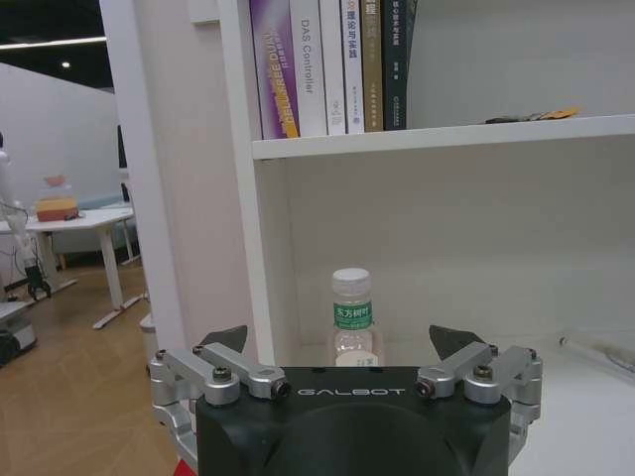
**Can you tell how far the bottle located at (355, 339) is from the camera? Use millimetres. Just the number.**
411

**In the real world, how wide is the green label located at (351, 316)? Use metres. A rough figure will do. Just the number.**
0.03

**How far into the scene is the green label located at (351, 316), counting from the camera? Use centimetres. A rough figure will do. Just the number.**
41

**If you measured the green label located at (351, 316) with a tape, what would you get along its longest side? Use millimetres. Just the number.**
40

